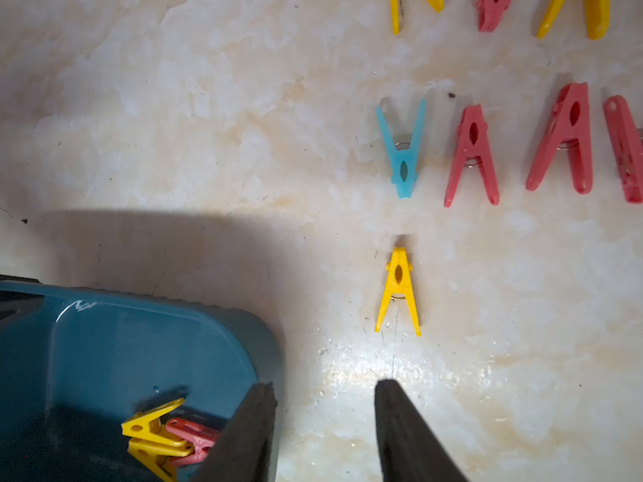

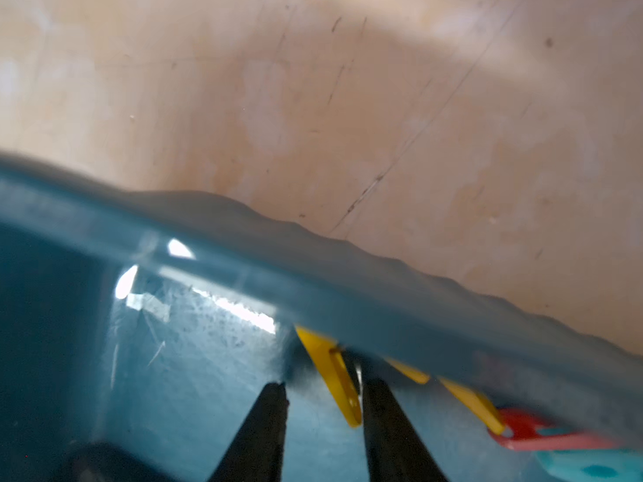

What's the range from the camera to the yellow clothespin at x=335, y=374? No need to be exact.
0.09 m
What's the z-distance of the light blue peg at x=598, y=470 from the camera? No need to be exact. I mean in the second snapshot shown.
0.09 m
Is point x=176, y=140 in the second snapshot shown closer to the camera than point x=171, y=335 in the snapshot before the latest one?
yes
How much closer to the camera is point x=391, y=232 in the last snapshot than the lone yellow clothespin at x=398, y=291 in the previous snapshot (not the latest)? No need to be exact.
0.10 m
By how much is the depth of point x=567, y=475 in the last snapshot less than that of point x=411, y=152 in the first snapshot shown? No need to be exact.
0.09 m
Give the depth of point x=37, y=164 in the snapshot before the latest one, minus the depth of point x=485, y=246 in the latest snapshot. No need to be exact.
0.17 m
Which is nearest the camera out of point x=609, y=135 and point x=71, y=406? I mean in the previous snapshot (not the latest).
point x=609, y=135
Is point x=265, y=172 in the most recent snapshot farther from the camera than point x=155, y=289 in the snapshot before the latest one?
no
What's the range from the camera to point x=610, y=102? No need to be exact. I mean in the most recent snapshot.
0.08 m
